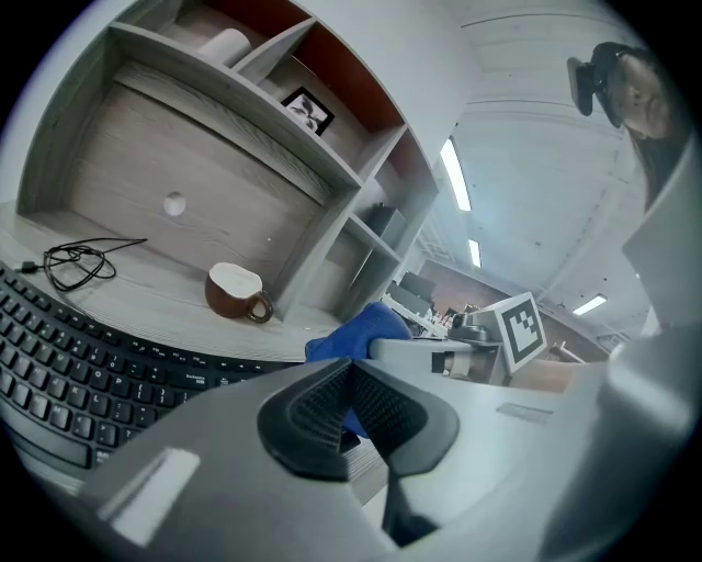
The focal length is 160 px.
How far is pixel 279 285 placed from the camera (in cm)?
40.9

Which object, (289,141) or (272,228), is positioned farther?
(272,228)

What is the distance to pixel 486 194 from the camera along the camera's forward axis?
6.328 feet

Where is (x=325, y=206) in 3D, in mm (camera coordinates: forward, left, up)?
(396, 63, 183)

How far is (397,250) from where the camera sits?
1.705 feet

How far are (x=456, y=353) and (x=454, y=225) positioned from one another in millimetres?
3980

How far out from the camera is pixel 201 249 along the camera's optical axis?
0.29 metres

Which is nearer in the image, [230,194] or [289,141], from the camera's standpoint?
[289,141]

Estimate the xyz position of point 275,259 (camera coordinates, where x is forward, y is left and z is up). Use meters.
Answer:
(0.410, 0.195, 0.051)

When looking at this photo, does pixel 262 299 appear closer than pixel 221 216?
Yes

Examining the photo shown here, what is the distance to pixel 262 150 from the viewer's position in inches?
10.69

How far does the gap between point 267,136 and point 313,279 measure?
391 millimetres

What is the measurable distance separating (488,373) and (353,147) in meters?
0.54

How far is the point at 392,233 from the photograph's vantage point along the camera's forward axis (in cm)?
48.8

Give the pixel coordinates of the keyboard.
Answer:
(66, 350)

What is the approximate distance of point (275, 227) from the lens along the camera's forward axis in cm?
37.9

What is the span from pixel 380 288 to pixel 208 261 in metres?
0.47

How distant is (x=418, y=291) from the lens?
8.261 feet

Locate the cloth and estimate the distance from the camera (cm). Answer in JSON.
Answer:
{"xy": [362, 334], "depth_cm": 17.3}
